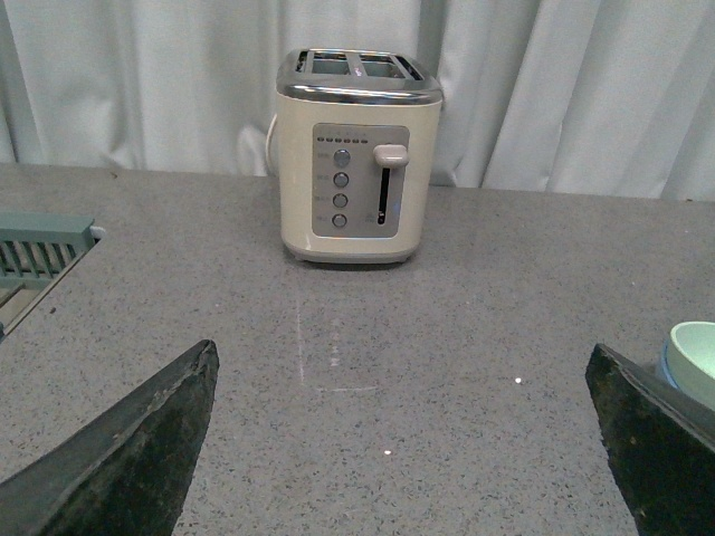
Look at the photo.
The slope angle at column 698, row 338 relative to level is 74°.
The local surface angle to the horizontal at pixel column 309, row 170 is 89°.
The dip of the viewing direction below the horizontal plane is 32°.
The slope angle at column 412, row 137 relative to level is 86°.
